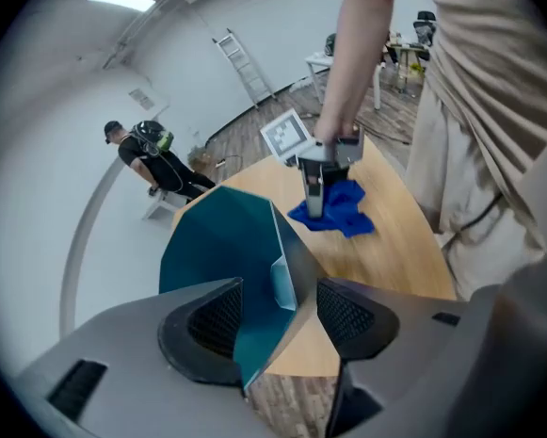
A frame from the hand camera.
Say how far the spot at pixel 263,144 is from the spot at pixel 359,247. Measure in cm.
Straight line: 227.7 cm.
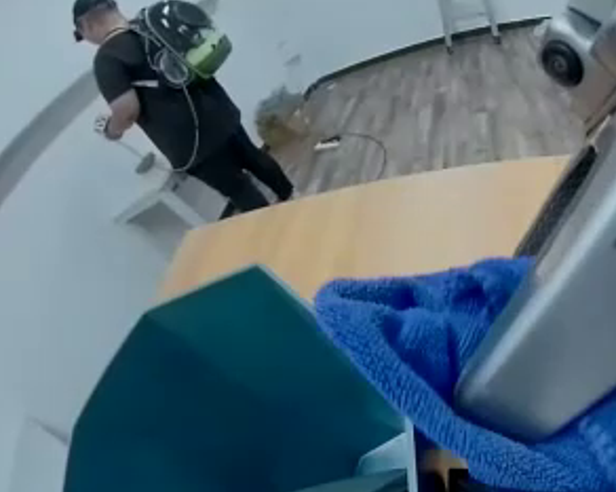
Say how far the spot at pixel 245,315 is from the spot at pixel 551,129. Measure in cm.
Straight line: 214.5 cm.
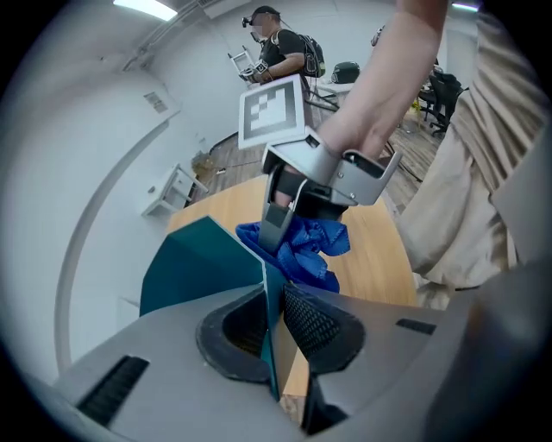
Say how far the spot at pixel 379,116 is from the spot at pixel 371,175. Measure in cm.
Straight line: 7.7 cm.
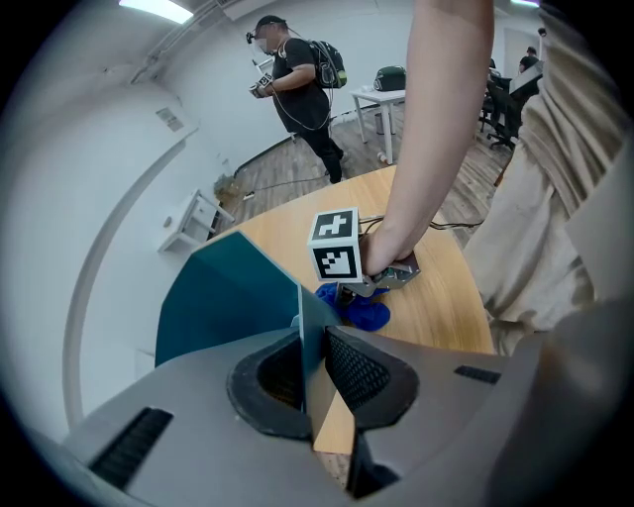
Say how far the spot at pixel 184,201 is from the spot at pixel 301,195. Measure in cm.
Straight line: 167.3 cm.
